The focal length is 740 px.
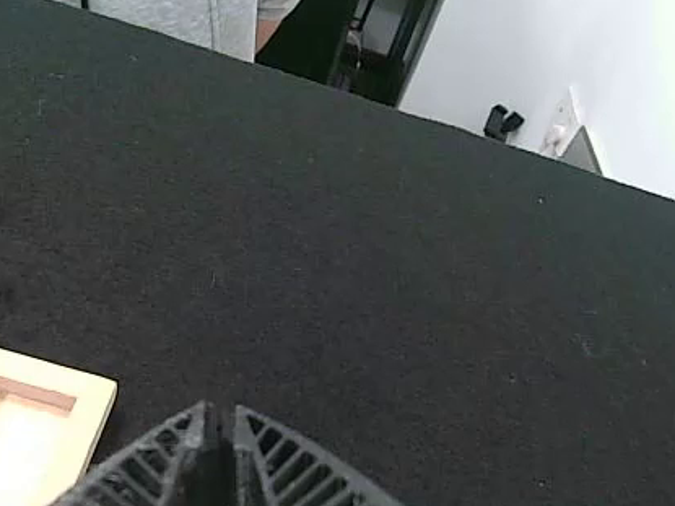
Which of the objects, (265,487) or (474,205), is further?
(474,205)

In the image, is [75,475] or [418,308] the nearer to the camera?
[75,475]

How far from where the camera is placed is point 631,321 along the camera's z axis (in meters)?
0.322

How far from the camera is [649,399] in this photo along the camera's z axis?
0.293m

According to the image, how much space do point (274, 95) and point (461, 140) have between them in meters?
0.097

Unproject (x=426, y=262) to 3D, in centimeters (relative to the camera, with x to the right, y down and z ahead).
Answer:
(3.7, 0.4, 31.1)

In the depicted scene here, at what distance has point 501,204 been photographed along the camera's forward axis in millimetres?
355

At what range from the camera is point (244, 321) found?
0.852 feet

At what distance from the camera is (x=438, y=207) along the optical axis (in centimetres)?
33.9

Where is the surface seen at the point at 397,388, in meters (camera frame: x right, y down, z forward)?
(0.021, 0.047, 0.260)

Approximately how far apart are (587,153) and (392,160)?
0.523m

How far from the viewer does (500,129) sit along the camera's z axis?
96.5 cm

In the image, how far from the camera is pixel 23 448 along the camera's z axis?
20.1cm

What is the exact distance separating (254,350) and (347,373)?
0.110 feet

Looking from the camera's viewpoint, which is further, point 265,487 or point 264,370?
point 264,370

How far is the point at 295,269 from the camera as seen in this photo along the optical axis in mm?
286

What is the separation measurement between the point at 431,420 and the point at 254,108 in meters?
0.176

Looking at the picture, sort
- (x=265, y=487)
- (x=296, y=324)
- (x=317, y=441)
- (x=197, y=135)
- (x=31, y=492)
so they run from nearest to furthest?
(x=265, y=487), (x=31, y=492), (x=317, y=441), (x=296, y=324), (x=197, y=135)

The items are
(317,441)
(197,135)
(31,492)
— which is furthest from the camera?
(197,135)

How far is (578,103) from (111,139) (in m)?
0.688

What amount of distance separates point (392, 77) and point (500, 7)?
0.555ft

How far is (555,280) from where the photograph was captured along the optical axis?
0.327 metres

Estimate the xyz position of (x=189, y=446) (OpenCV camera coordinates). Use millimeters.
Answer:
(-23, 30, 113)
